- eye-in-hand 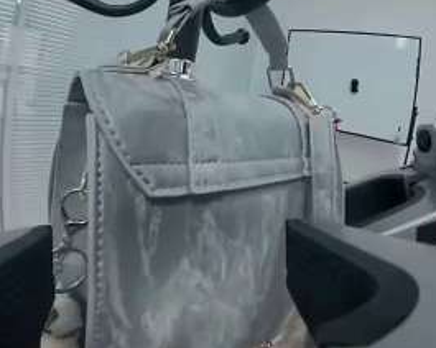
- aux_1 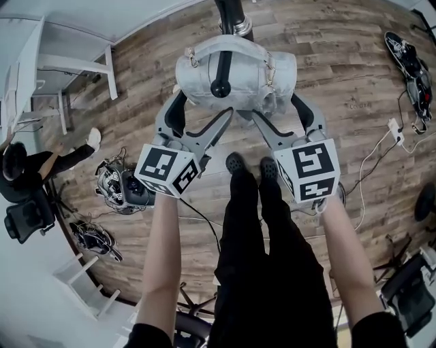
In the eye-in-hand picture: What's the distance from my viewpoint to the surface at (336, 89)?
2.06 meters.
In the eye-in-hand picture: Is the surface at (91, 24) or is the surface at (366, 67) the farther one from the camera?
The surface at (366, 67).
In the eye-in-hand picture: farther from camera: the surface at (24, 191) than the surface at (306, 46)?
No.
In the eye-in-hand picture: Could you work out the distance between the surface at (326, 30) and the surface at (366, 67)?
0.51 meters.
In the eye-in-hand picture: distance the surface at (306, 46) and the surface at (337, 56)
0.31 meters.
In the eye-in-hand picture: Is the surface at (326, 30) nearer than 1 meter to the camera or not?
No.
